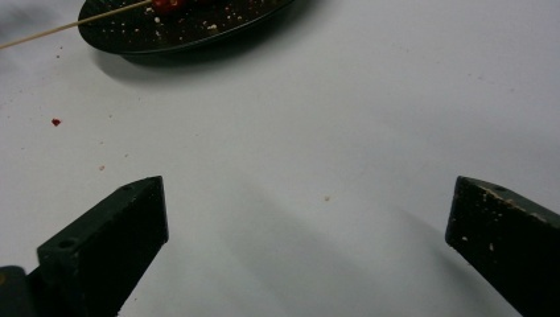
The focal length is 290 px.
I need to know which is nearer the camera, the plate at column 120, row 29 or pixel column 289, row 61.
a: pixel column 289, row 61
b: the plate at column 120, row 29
a
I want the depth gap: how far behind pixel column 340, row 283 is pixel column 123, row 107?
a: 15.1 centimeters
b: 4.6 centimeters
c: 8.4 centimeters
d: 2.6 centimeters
c
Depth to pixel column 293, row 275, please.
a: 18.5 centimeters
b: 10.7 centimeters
b
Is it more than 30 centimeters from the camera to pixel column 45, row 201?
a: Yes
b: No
b
